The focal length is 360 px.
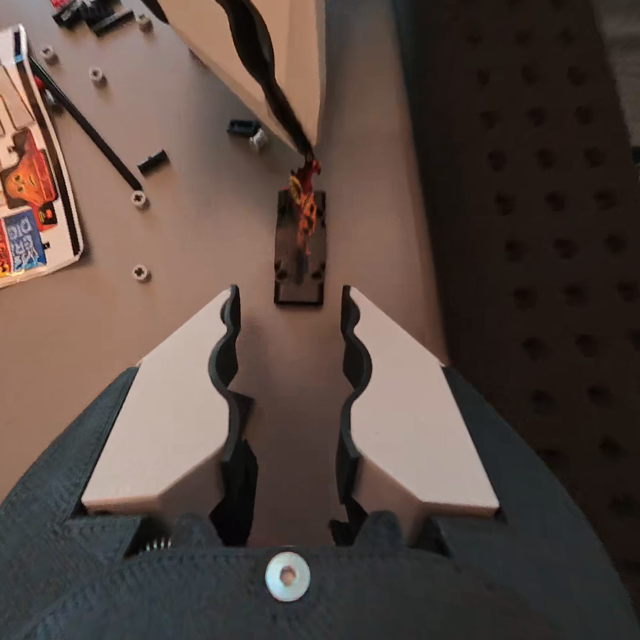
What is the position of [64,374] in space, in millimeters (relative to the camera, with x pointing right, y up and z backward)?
(-121, -26, -155)

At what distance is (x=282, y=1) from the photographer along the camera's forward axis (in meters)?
0.112

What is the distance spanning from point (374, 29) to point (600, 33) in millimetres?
109

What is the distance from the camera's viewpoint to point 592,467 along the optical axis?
15.0 centimetres

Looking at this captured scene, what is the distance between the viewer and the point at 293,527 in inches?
6.04

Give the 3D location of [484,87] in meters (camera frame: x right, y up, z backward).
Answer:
(0.075, 0.109, -0.179)

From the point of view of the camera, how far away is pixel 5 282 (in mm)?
159

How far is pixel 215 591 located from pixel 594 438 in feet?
0.535

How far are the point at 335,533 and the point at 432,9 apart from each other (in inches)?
9.98

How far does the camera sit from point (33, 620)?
44 millimetres

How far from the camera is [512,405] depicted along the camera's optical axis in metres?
0.153

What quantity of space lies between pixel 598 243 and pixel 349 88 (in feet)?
0.465

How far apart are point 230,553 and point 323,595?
0.046 feet

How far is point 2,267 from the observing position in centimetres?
16.0

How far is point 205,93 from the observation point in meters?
0.189

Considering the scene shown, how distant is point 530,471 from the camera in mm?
70

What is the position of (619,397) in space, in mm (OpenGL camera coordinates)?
(120, -32, -157)

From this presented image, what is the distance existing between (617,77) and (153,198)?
4.688 ft
